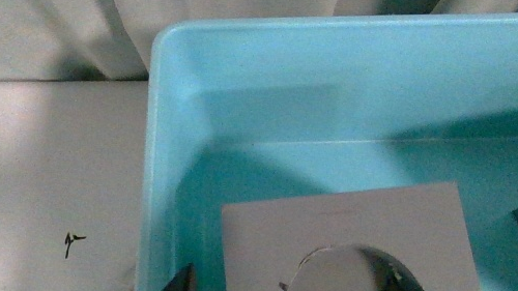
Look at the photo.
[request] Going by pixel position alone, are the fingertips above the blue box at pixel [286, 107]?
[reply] no
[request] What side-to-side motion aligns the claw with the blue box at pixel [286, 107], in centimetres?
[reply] right: 1.5
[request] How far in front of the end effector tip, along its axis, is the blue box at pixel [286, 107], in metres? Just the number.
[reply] 0.138
